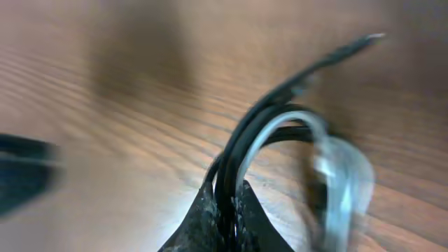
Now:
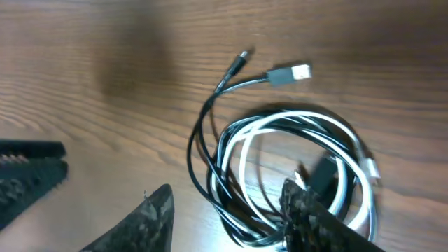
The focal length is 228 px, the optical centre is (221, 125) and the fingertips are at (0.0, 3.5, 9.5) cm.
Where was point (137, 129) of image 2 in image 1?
[151, 137]
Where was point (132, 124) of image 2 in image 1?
[144, 130]
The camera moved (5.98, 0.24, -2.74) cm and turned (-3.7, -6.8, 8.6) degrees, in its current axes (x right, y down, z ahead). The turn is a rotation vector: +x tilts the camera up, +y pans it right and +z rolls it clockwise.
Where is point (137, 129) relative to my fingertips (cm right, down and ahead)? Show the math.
Same point in image 1: (151, 137)
Lens distortion: small
With the camera's turn undone = (151, 137) rotated by (3.7, 6.8, -8.6) degrees = (181, 130)
Parallax in x = 181 − 137 = 44 px
Pixels from centre = 181 − 221 = -40 px
Depth = (focal length × move right − pixels from centre × move ahead) ÷ parallax = (228 × 5.98 − (-40) × (-2.74)) ÷ 44 = (1363.44 − 109.6) ÷ 44 = 1253.84 ÷ 44 = 28.5 cm
Right of the camera = (x − centre x) × depth ÷ focal length = (137 − 221) × 28.5 ÷ 228 = -10.5 cm
Down from the camera = (y − centre y) × depth ÷ focal length = (129 − 125) × 28.5 ÷ 228 = 0.5 cm
From the fingertips = (right, down, depth) − fingertips = (-10.5, 0.5, 28.5) − (0.0, 3.5, 9.5) = (-10.5, -3.0, 19.0) cm
If I closed now, would that point be between the fingertips? no
